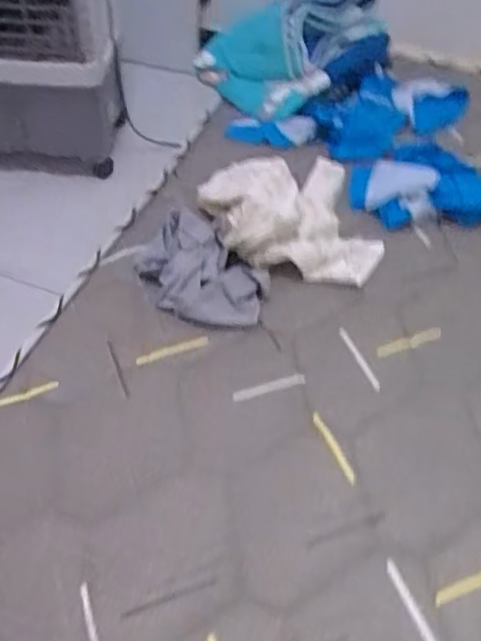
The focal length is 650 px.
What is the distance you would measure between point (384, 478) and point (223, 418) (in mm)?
229

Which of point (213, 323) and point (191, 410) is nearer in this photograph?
point (191, 410)

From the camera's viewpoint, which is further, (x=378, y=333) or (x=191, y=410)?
(x=378, y=333)

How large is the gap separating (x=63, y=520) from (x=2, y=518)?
0.239 ft

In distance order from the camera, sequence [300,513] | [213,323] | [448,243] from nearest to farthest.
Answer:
[300,513] → [213,323] → [448,243]

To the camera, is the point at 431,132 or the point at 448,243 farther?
the point at 431,132

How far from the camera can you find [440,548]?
30.41 inches

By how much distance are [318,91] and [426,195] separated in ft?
1.446

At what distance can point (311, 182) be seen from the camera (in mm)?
1305

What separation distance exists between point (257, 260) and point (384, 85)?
766 millimetres

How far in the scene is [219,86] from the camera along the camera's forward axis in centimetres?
159.3

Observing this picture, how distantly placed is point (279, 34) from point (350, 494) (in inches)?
46.98

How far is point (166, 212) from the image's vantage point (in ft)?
3.790

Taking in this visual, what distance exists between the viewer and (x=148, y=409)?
902 mm

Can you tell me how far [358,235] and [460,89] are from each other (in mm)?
518

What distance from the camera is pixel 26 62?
1.801 meters

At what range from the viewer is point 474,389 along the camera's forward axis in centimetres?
94.8

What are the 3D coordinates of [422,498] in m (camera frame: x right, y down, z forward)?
(0.230, 0.226, 0.818)

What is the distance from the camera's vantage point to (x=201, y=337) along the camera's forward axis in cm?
100.1

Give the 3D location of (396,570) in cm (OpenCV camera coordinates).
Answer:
(18.1, 29.2, 74.9)

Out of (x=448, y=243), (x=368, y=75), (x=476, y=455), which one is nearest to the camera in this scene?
(x=476, y=455)

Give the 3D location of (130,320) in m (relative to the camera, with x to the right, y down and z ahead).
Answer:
(-0.174, 0.001, 1.023)

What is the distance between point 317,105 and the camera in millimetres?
1438
